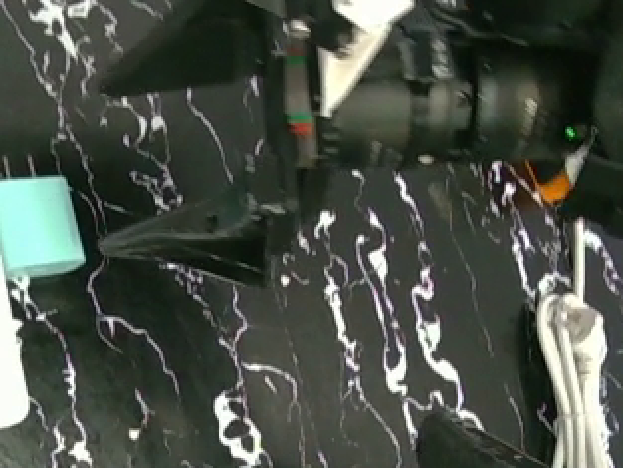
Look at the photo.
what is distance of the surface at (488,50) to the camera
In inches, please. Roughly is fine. 12
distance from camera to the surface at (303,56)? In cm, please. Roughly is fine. 28
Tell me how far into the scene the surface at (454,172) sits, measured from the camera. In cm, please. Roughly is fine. 60
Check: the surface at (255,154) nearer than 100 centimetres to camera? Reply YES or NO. YES
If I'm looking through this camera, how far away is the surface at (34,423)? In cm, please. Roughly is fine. 35
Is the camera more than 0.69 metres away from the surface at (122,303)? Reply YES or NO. NO
